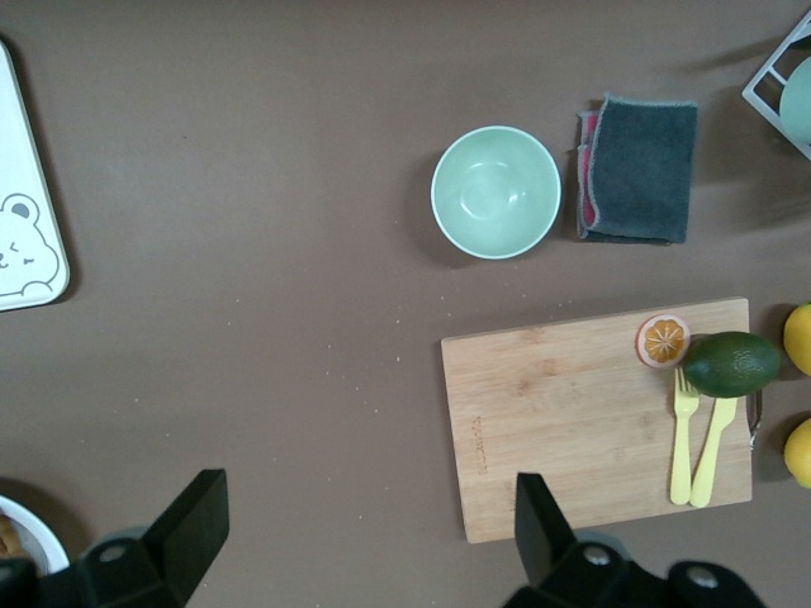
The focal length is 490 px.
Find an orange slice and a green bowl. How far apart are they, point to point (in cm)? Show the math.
Orange slice: pixel (663, 336), depth ≈ 50.8 cm
Green bowl: pixel (497, 180), depth ≈ 47.9 cm
Gap in the image plane ≈ 23.6 cm
Depth gap = 50.8 − 47.9 = 2.9 cm
Straight-line distance = √(gap in the image plane² + depth gap²) = √(23.6² + 2.9²) = 23.8 cm
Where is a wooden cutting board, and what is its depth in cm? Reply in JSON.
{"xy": [559, 402], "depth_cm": 52.1}
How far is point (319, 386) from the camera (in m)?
0.53
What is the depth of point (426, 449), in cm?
54.1
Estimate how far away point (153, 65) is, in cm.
47.0
